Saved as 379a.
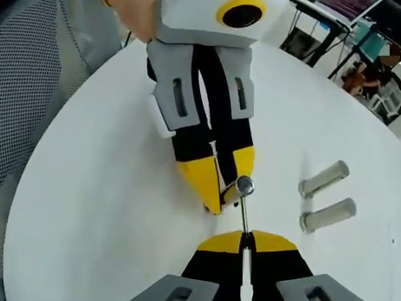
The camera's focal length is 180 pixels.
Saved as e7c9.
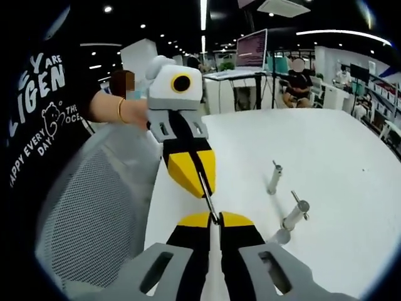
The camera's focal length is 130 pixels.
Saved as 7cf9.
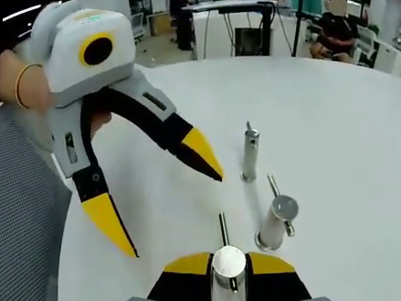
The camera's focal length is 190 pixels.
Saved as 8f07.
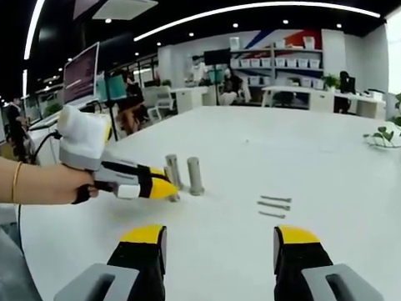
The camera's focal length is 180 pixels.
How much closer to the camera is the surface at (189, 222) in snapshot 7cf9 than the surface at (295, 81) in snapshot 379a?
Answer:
16 centimetres
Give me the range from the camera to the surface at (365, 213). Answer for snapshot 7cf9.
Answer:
approximately 15 centimetres
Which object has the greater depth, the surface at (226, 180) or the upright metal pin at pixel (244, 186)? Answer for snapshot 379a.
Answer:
the surface at (226, 180)
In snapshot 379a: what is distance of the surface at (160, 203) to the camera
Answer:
approximately 15 centimetres
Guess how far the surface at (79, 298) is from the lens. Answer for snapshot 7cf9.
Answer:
approximately 13 centimetres
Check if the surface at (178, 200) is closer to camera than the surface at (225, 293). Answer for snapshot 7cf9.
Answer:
nope
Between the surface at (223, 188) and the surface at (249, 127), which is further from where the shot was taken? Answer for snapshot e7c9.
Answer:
the surface at (249, 127)
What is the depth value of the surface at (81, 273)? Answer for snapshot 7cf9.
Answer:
approximately 15 centimetres
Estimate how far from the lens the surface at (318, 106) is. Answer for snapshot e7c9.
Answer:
approximately 247 centimetres
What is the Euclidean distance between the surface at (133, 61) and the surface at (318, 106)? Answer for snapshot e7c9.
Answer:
approximately 540 centimetres
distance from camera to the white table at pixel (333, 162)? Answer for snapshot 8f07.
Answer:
approximately 33 centimetres
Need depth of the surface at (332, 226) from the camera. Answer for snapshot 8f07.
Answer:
approximately 18 centimetres
